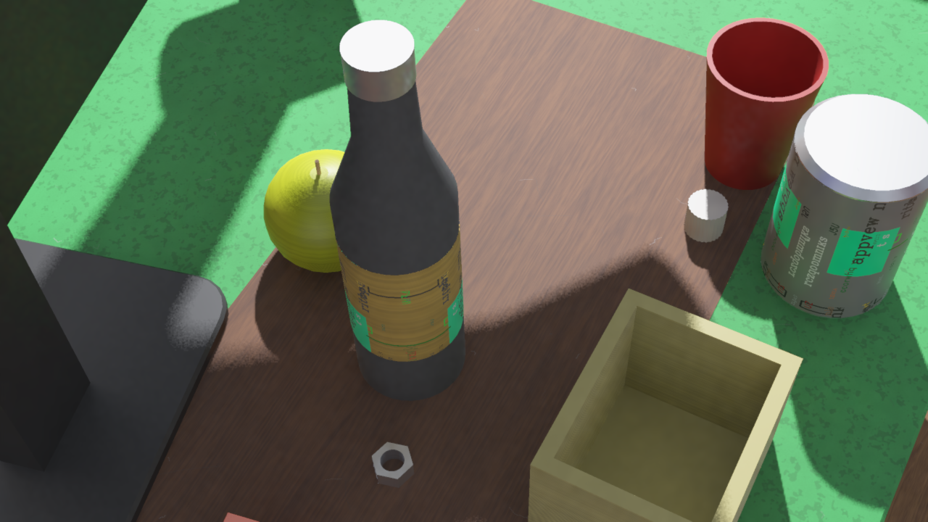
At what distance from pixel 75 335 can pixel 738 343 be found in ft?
1.186

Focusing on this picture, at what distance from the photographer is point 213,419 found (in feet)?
2.125

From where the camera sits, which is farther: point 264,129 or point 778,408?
point 264,129

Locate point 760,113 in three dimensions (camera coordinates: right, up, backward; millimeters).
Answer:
(165, 82, -669)

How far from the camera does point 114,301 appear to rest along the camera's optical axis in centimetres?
68.4

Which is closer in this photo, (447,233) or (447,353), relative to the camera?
(447,233)

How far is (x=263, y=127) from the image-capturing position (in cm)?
77.8

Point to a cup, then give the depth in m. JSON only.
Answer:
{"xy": [752, 122], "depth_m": 0.677}

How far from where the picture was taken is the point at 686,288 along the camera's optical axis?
0.691 metres

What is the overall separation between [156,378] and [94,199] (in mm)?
151

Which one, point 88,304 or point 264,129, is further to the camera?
point 264,129

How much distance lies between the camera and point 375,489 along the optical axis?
24.42 inches

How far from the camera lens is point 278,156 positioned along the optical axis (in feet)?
2.499

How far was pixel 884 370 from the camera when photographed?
65.6 cm

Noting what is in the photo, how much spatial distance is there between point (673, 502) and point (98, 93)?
462 millimetres

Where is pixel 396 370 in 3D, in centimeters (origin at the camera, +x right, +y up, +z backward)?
(-3.5, -5.7, -62.8)

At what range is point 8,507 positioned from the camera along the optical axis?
0.609m

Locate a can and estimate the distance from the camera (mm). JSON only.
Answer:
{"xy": [847, 205], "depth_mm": 598}

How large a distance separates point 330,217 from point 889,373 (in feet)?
1.037
